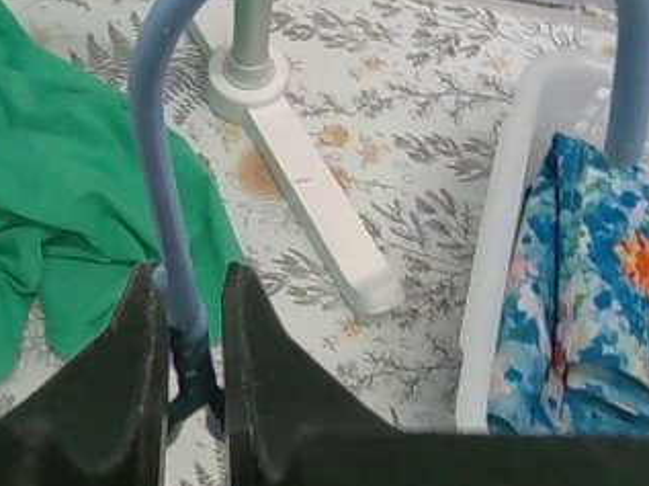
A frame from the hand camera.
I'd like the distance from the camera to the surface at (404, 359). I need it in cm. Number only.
50.5
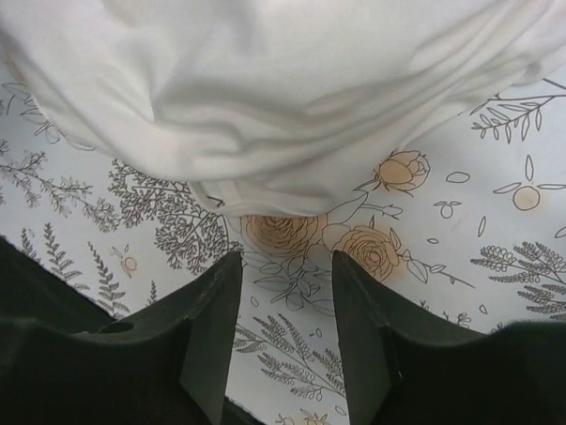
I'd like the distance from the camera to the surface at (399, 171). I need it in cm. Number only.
14.7
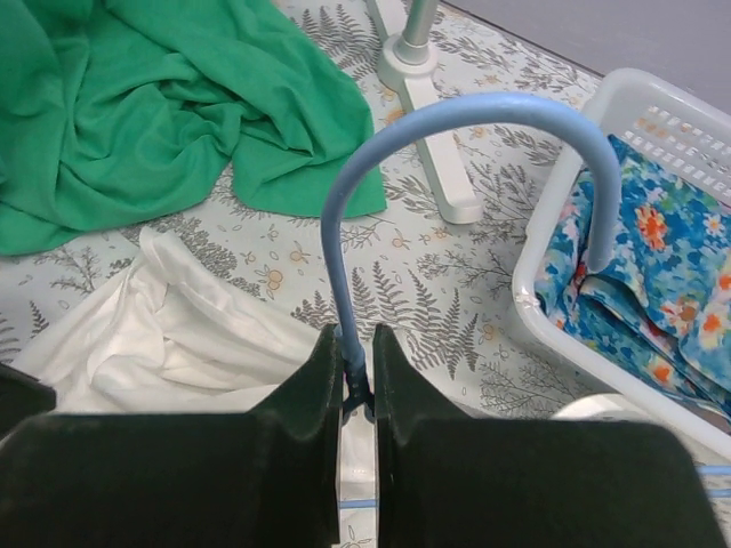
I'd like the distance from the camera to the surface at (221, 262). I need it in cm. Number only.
35.6
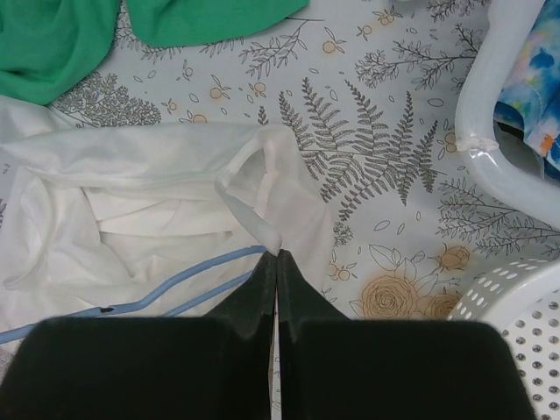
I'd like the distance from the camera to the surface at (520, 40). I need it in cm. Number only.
13.3
